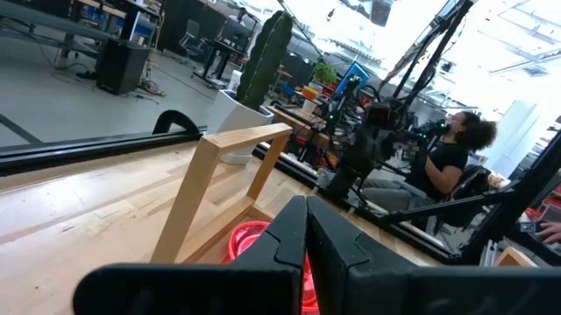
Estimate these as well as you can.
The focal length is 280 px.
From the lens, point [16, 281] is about 23.1 centimeters away.
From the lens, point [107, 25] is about 367.5 centimeters away.
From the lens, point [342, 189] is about 75.3 centimeters away.
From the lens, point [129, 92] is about 383.3 centimeters away.
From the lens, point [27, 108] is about 231.8 centimeters away.
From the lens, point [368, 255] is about 6.2 centimeters away.
